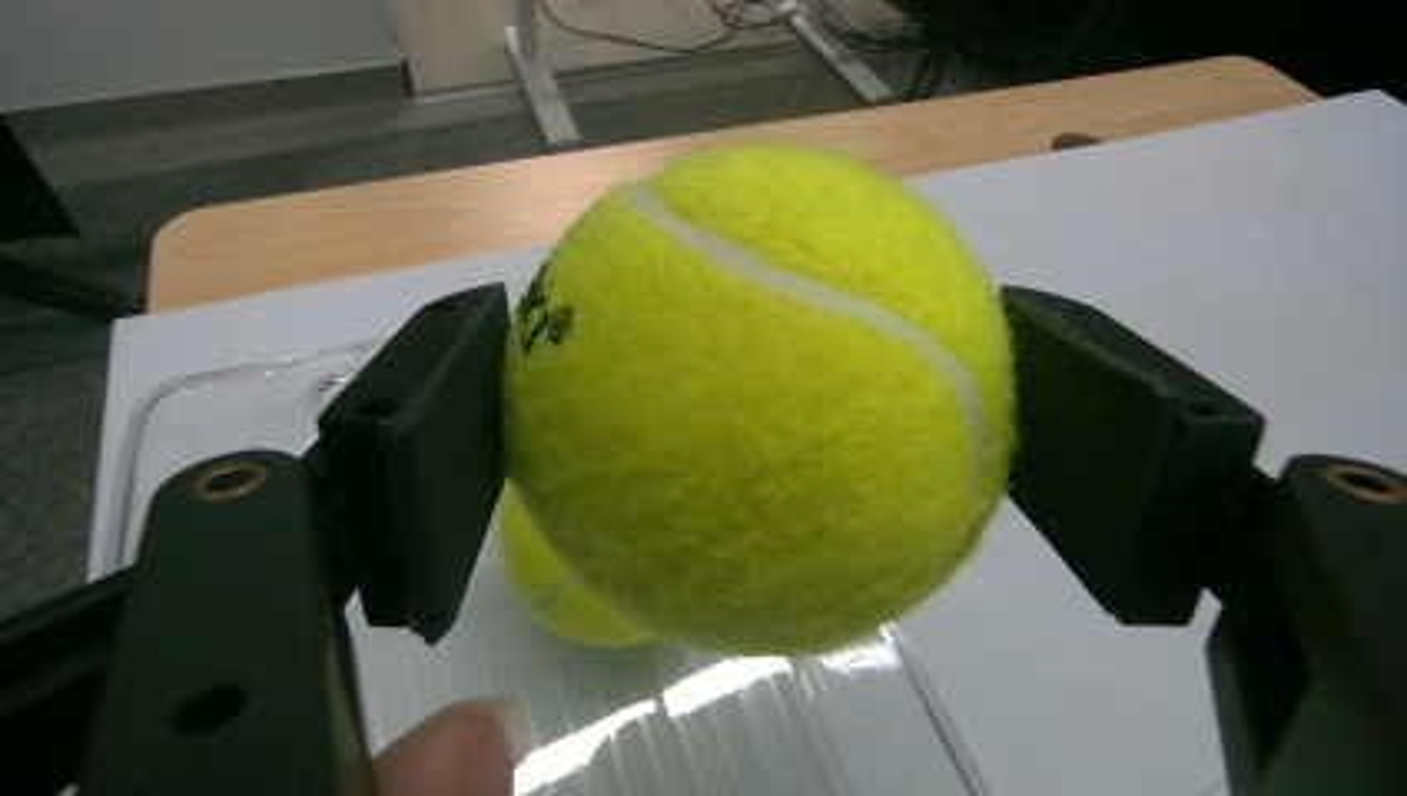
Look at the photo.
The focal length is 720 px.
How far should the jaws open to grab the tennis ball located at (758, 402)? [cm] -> 6.6 centimetres
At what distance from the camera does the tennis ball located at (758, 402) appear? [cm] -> 8.0 centimetres
